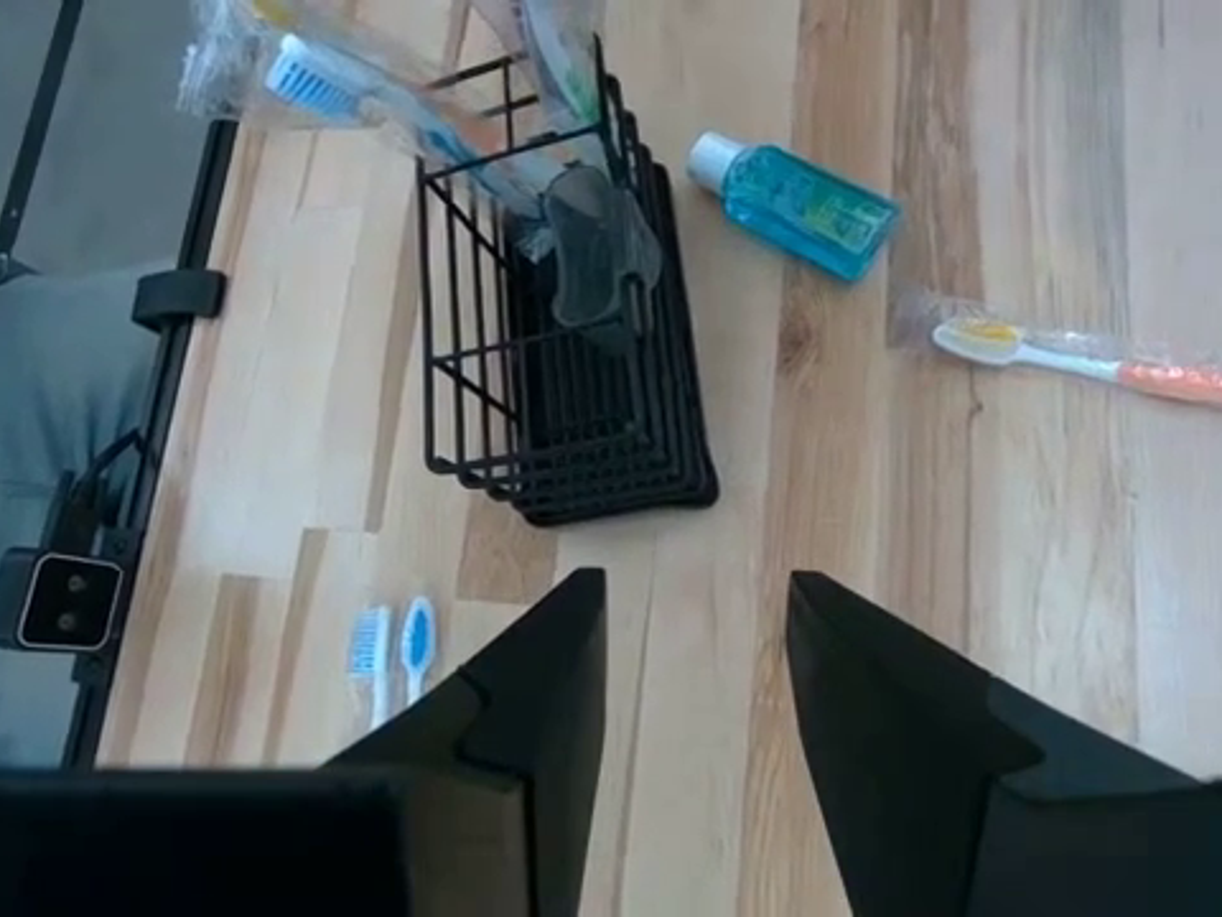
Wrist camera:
the small blue bottle, width
Use cm. Leave out the unit.
3.5
What's the distance to the small blue bottle from the camera position, in cm? Leave out the unit.
33.7
how long the small blue bottle is, in cm? Leave out the unit.
9.1
